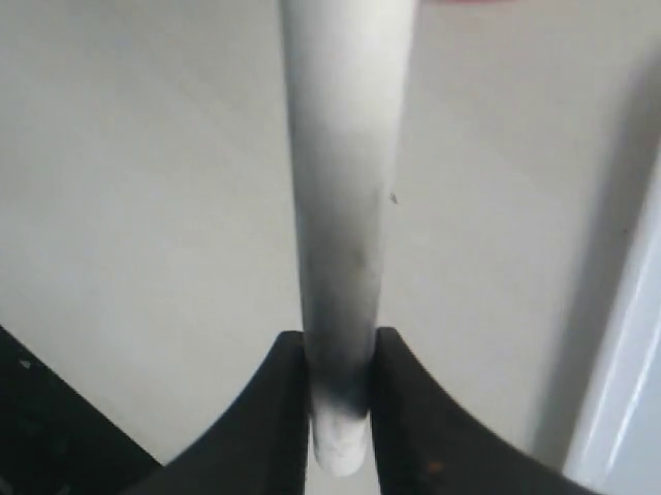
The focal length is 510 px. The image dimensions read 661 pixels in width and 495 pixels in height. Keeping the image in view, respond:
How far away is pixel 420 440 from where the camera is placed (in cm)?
7.3

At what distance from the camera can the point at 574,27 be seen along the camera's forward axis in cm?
17.4

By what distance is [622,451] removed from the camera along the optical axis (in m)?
0.203

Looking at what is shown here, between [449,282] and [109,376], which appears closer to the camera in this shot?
[449,282]

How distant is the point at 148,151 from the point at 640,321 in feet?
0.698

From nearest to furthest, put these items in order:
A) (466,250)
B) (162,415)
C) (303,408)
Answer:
(303,408) → (466,250) → (162,415)

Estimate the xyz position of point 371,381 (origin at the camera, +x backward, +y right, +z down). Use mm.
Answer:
(-106, 9, 32)

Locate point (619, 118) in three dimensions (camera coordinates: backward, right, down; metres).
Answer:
(-0.176, 0.099, -0.038)

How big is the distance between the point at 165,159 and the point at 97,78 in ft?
0.156

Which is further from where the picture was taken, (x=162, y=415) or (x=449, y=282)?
(x=162, y=415)

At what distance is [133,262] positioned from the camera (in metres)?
0.255

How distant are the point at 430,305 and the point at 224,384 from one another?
11.7 cm

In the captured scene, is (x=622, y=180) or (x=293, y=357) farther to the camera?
(x=622, y=180)

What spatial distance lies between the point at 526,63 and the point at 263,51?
0.101 m

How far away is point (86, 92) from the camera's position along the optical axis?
237 mm

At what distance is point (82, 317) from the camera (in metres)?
0.277

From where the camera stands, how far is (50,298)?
27.9 centimetres

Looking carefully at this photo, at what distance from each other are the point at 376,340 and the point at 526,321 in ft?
0.389

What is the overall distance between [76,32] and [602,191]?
22.9cm

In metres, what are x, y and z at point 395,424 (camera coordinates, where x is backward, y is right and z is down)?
(-0.081, 0.010, 0.031)

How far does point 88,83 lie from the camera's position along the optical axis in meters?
0.235

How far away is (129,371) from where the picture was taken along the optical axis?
0.914 feet

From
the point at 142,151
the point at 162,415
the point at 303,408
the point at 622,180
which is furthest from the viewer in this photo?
the point at 162,415
